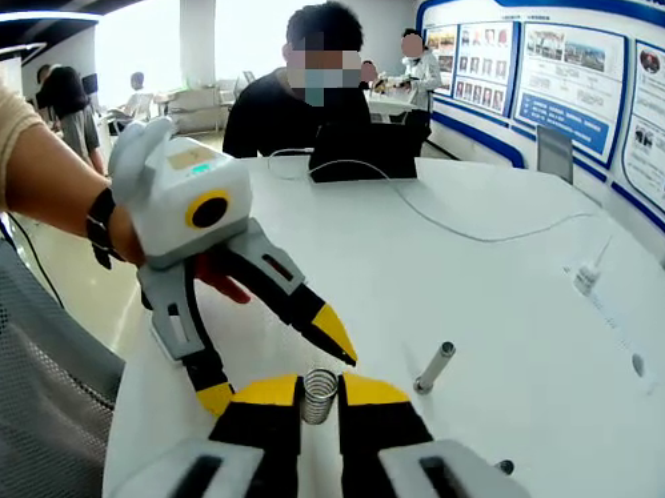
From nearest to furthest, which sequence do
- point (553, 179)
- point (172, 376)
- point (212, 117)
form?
point (172, 376)
point (553, 179)
point (212, 117)

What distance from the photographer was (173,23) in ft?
8.824

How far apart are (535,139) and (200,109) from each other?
14.309ft

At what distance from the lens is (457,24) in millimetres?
2405

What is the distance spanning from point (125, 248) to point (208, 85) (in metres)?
4.492

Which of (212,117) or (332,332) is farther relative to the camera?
(212,117)

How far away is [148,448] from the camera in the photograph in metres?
0.136

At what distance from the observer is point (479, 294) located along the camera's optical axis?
29.8 centimetres

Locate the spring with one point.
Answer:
(317, 394)

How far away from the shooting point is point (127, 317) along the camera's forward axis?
109.3 cm

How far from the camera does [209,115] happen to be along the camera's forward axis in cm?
369.0

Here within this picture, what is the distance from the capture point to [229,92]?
11.826 feet

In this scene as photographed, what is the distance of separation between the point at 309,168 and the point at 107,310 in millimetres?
1342

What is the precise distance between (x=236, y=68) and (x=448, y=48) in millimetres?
3035

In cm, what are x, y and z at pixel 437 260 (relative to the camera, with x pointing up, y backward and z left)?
(-1.5, -34.8, -13.7)

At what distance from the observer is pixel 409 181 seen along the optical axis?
1.847 feet

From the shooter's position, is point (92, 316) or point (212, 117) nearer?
point (92, 316)

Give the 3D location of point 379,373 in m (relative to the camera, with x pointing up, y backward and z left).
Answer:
(-0.104, -0.217, -0.040)
